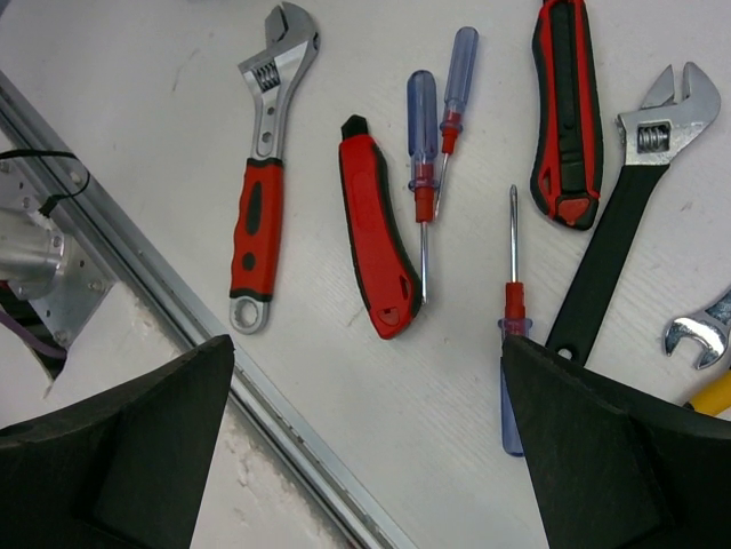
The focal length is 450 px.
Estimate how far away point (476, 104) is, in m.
0.299
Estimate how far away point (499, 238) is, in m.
0.288
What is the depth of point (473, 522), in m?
0.281
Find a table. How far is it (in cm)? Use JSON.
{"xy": [137, 70], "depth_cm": 40.7}
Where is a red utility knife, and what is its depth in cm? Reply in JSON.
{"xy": [376, 240], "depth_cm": 29.6}
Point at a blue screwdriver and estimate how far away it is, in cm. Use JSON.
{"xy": [423, 126], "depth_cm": 29.6}
